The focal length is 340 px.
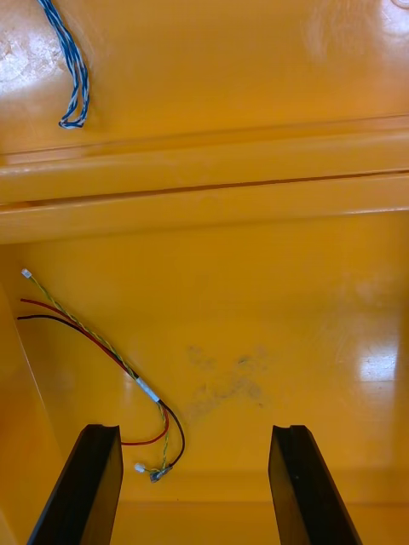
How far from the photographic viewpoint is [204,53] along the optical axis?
16.9 centimetres

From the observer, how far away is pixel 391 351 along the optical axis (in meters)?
0.230

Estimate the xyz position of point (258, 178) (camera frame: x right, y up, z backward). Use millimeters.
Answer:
(24, 36, -129)

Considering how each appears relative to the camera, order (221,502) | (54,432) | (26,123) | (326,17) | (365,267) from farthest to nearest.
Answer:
(221,502) > (54,432) > (365,267) > (26,123) > (326,17)

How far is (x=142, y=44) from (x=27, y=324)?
191 millimetres

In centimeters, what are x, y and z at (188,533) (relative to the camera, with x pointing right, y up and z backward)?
(-0.7, -22.3, -28.4)

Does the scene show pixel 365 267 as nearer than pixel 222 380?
Yes

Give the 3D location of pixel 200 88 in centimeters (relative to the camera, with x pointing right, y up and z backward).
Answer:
(0.2, 9.6, -17.5)

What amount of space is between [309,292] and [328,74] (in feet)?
0.405

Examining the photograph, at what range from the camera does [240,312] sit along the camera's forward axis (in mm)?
225

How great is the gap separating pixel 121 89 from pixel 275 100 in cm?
8.2

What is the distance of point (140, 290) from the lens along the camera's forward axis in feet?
0.730

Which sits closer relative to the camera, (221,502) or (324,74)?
(324,74)

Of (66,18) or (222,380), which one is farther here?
(222,380)

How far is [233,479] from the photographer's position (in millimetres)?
285

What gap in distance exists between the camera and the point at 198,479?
288 millimetres

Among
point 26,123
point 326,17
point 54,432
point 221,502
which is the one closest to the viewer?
point 326,17

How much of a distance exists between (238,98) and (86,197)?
9.9 cm

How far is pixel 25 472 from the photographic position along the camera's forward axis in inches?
9.68

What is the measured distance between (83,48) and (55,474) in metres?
0.316

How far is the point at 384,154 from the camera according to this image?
0.123 m

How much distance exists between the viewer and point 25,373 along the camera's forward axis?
251 mm

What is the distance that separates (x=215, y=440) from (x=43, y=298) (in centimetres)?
17.3
